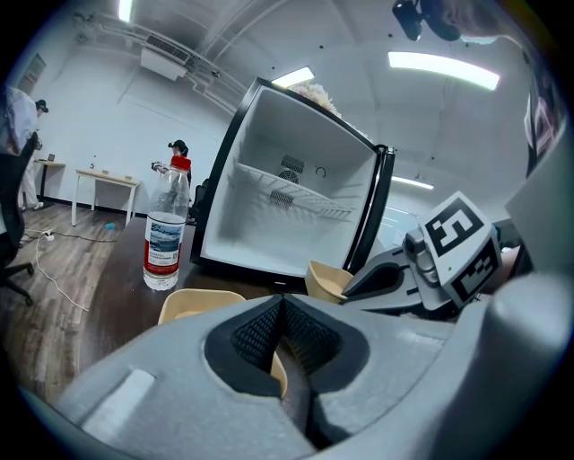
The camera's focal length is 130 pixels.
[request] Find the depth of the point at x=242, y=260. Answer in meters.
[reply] 0.310 meters
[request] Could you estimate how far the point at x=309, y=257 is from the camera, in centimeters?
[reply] 51.8 centimeters
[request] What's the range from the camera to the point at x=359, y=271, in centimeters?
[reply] 18.8 centimeters
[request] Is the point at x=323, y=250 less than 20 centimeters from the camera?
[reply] Nope
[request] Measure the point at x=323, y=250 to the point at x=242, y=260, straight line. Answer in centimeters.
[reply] 29.2 centimeters
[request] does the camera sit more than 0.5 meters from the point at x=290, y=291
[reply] Nope
